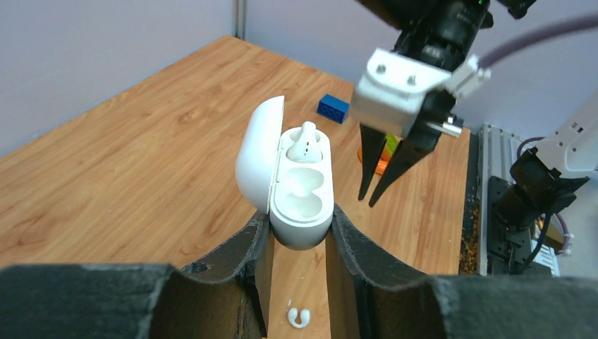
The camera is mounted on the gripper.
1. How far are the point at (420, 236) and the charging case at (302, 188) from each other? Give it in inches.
17 in
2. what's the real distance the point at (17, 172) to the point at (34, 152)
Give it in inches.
2 in
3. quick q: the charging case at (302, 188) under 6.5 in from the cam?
yep
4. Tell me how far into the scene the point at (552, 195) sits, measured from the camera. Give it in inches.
18 in
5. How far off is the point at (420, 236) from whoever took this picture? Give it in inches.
20 in
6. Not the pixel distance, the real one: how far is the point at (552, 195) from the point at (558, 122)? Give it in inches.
15 in
